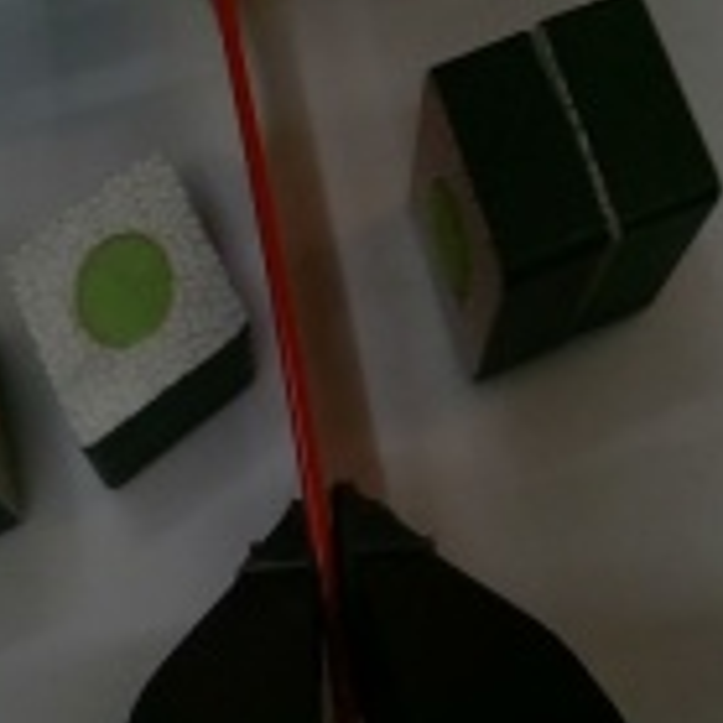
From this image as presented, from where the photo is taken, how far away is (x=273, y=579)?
104 mm

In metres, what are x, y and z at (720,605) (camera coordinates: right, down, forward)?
(0.073, 0.037, 0.165)

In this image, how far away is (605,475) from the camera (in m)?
0.171

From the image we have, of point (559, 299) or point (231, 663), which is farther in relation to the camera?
point (559, 299)

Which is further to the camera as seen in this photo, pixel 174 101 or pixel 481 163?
pixel 174 101

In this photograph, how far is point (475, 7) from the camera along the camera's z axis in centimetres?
19.9

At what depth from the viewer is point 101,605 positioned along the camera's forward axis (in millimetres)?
158

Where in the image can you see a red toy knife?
(273, 257)

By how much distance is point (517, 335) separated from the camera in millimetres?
153

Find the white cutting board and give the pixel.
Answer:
[678, 585]

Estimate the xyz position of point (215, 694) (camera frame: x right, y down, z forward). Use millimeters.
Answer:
(-15, 26, 82)

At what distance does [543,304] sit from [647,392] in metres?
0.044

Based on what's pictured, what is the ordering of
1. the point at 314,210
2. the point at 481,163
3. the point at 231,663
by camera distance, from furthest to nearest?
the point at 314,210 → the point at 481,163 → the point at 231,663

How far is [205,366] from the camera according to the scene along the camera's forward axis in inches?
5.80

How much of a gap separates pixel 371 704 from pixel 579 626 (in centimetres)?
6.6

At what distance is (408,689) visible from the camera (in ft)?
0.278

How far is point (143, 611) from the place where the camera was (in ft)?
0.515

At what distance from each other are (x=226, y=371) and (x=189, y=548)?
29 millimetres

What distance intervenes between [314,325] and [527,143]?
0.181 ft
